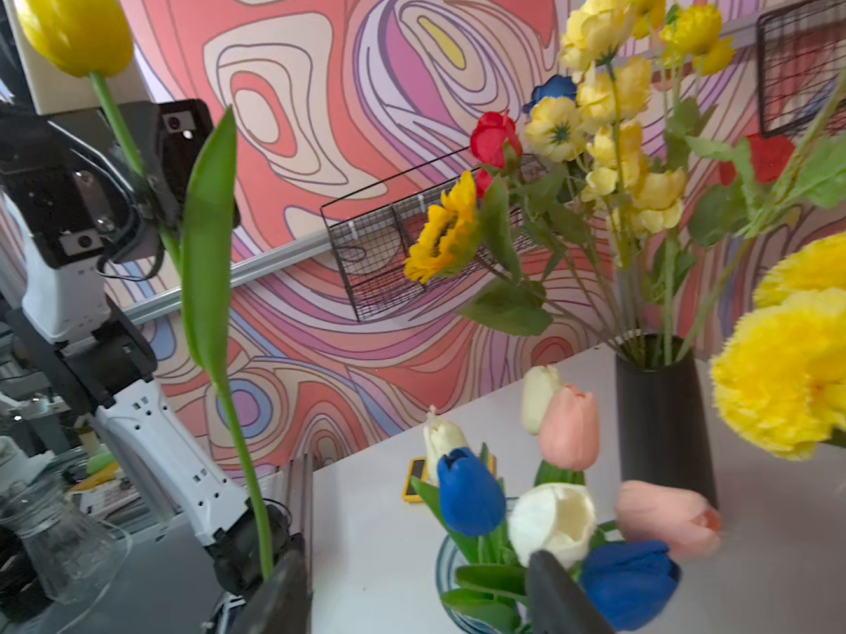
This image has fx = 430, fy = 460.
How big is the gap between the gripper tips and the black vase at (662, 420)?
A. 43 centimetres
B. 20 centimetres
=> A
